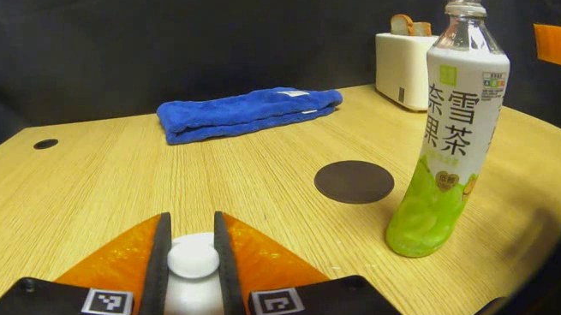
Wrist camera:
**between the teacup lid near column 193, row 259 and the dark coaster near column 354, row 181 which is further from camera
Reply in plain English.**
Measured from the camera, the farther of the teacup lid near column 193, row 259 and the dark coaster near column 354, row 181 is the dark coaster.

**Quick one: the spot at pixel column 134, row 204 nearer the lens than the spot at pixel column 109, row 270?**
No

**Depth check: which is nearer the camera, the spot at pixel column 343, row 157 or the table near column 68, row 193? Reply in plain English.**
Of the spot at pixel column 343, row 157 and the table near column 68, row 193, nearest the camera position is the table near column 68, row 193.

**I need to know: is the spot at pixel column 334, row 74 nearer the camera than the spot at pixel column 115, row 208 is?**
No

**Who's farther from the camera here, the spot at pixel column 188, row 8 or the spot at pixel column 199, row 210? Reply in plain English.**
Comparing the spot at pixel column 188, row 8 with the spot at pixel column 199, row 210, the object at greater depth is the spot at pixel column 188, row 8.

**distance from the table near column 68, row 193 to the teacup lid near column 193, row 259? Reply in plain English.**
The direct distance between the table near column 68, row 193 and the teacup lid near column 193, row 259 works out to 311 millimetres.

